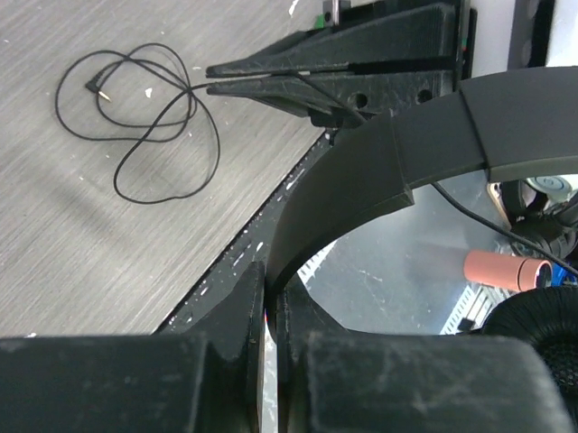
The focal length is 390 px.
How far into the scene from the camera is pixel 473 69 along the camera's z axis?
0.643 feet

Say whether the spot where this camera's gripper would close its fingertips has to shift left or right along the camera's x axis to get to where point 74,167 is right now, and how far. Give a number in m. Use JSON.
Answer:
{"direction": "left", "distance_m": 0.209}

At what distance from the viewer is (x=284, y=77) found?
20.4 centimetres

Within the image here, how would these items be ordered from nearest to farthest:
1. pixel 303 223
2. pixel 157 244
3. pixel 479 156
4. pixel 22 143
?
pixel 479 156 < pixel 303 223 < pixel 22 143 < pixel 157 244

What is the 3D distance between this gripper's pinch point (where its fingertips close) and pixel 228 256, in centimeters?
35.2

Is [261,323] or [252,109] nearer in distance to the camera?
[261,323]

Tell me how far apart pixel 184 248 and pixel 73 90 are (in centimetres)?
20.4

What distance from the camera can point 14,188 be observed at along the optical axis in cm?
35.8

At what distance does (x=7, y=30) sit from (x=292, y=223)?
39.2cm

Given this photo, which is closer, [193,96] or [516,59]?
[516,59]

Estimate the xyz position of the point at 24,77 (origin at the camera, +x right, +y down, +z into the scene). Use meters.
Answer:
(-0.248, -0.131, 0.354)

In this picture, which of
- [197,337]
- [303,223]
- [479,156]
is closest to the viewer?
[197,337]

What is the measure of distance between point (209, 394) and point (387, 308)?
26.80 inches

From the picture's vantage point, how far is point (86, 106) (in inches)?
15.22

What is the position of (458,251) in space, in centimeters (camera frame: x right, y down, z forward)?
(33.5, 6.9, 78.4)

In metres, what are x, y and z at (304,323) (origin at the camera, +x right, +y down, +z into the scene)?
(0.003, 0.023, 0.083)

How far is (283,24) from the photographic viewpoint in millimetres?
508

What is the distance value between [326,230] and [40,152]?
0.378 m

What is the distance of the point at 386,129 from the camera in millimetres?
90

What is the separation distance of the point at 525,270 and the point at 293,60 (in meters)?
0.691

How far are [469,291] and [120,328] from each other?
0.688 metres

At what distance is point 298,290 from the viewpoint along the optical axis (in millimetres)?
105

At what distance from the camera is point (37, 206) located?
0.370 meters

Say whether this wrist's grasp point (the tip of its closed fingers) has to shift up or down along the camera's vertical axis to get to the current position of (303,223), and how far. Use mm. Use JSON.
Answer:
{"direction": "up", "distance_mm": 17}

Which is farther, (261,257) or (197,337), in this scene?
(261,257)

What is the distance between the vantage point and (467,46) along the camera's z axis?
0.189 meters

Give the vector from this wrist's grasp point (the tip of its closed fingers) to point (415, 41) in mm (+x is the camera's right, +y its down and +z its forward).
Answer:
(67, -101, 36)
